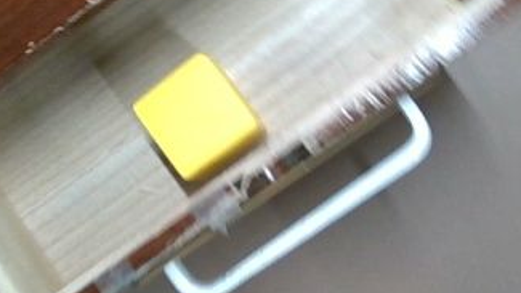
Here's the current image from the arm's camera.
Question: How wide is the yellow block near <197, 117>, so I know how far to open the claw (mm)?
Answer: Approximately 50 millimetres

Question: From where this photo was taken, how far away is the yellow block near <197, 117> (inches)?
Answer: Approximately 12.8 inches

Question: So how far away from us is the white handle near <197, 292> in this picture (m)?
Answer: Approximately 0.341 metres

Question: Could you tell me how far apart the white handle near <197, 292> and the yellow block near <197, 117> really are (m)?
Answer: Approximately 0.096 metres

